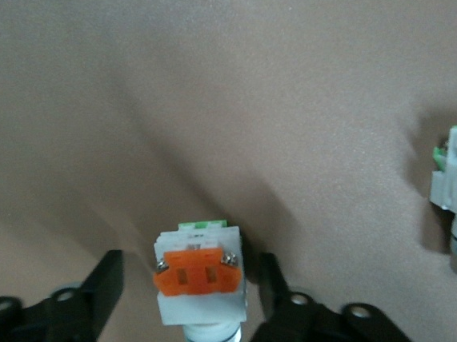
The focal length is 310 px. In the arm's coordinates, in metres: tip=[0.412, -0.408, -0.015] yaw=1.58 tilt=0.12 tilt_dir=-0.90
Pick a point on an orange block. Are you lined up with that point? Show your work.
Orange block: pixel (196, 272)
Where the gripper would land: (191, 277)
Gap right in the picture ≈ 0.008 m
Gap up in the picture ≈ 0.023 m
Picture right, in the arm's axes = (cos(yaw), sin(yaw)) = (cos(1.58), sin(1.58)) = (-0.009, 1.000)
Picture up, in the arm's axes = (-sin(yaw), cos(yaw)) = (-1.000, -0.009)
Move = gap right × picture right + gap up × picture up = 0.008 × (-0.009, 1.000) + 0.023 × (-1.000, -0.009) = (-0.023, 0.008) m
Goal = tip + move = (0.412, -0.408) + (-0.023, 0.008) = (0.389, -0.400) m
Length of the move = √((-0.023)² + 0.008²) = 0.024 m
Lined up (within 0.02 m)? 0.024 ≥ 0.02, so no
